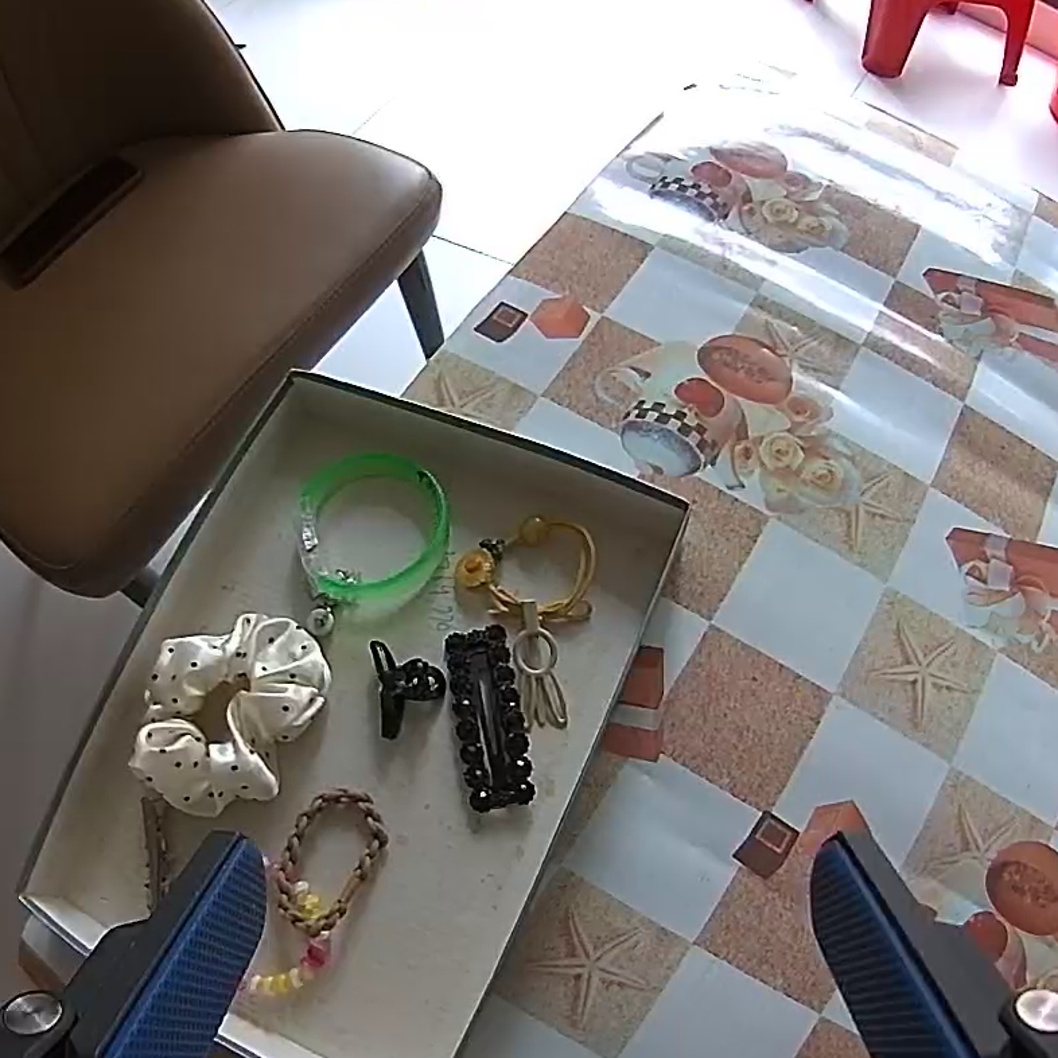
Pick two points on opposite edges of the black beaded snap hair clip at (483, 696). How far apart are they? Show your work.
Actual size ≈ 7.9 cm
Edges: (471, 631), (503, 806)
Size in the image = √((503 − 471)² + (806 − 631)²) = 178 px
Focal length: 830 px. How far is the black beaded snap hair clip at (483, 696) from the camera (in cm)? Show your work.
Distance from the camera = focal length × actual size / size in the image = 830 × 7.9 / 178 = 36.8 cm
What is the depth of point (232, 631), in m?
0.381
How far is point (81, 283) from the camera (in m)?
0.635
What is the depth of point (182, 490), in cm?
58.9
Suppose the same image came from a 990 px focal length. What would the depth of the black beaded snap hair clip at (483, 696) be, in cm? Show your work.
Distance from the camera = focal length × actual size / size in the image = 990 × 7.9 / 178 = 43.9 cm
